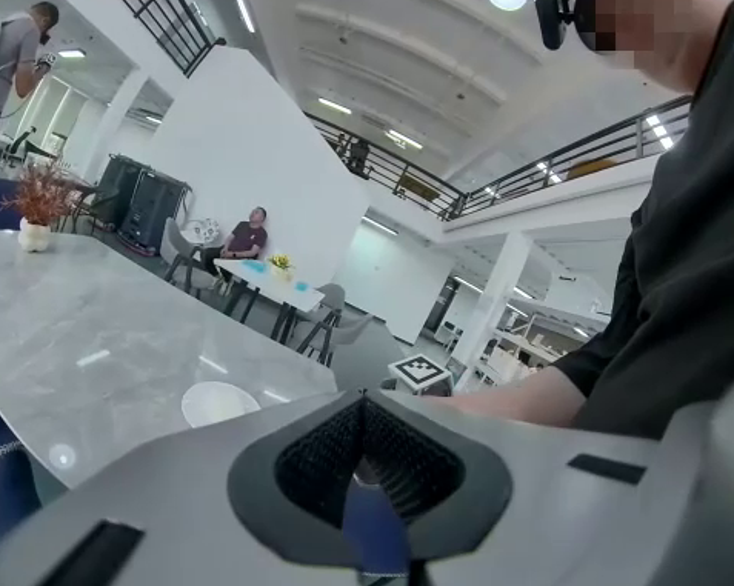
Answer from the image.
Given the point at (226, 286) and the point at (400, 69), the farther one from the lens is the point at (400, 69).
Given the point at (497, 96) and the point at (143, 231), the farther one from the lens is the point at (497, 96).
Given the point at (477, 71) and the point at (242, 89), the farther one from the lens is the point at (477, 71).
